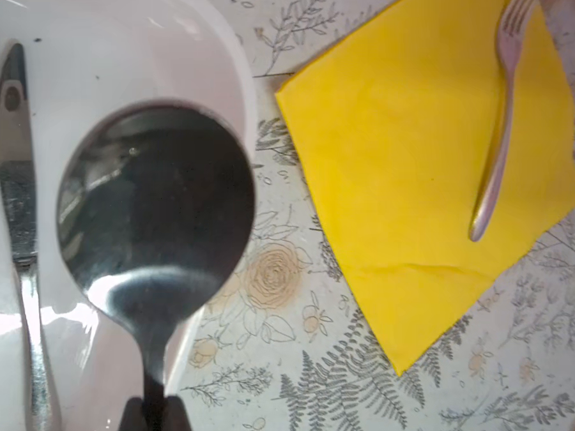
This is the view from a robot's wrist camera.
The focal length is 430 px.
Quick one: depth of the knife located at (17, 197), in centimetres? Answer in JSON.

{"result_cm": 17.1}

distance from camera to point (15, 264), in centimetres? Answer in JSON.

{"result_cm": 17.7}

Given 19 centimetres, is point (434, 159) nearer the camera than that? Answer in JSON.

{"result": false}

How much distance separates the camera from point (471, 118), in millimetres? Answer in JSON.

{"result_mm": 320}

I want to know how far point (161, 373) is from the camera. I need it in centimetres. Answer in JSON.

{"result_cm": 8.5}

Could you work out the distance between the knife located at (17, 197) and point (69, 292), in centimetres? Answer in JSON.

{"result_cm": 5.3}

